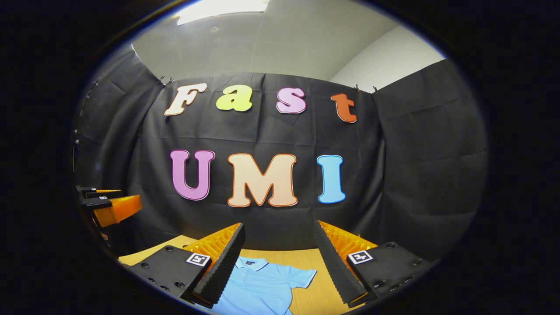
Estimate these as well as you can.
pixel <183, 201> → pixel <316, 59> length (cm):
305
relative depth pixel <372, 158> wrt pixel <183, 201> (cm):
23
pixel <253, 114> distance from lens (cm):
80
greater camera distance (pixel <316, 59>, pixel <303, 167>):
pixel <316, 59>
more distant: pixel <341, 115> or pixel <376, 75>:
pixel <376, 75>
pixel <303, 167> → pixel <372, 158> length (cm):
53
